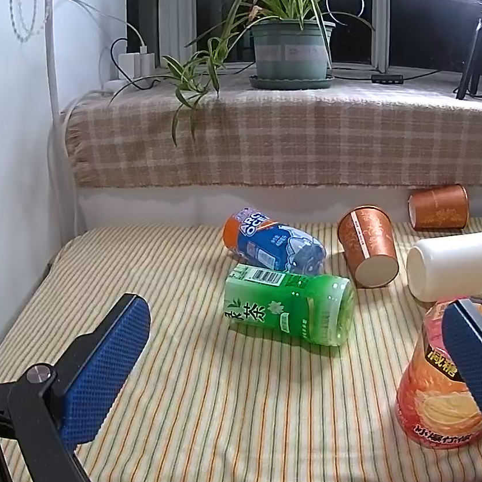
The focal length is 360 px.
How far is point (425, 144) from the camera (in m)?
0.519
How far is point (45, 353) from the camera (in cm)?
28.7
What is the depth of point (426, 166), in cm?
53.5
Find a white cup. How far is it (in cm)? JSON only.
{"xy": [456, 266], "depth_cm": 34.2}
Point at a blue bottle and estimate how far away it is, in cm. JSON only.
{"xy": [273, 238], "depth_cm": 40.2}
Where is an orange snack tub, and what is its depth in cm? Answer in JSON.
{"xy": [444, 389], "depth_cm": 19.4}
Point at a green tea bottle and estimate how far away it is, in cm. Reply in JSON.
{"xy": [291, 308], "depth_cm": 31.1}
